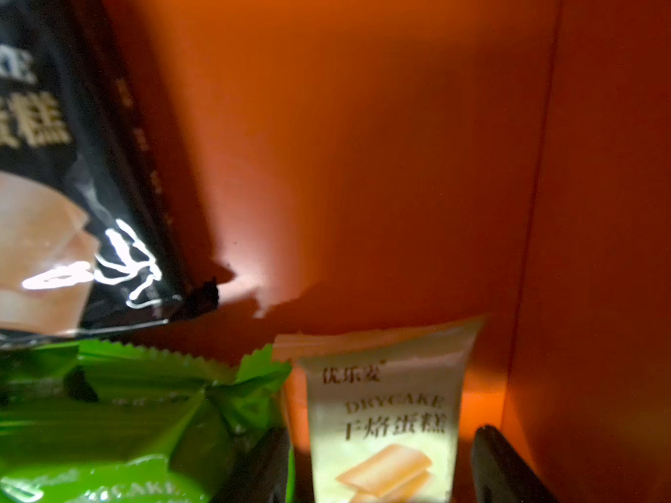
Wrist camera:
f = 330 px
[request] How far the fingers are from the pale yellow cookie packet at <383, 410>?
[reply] That's about 1.3 centimeters.
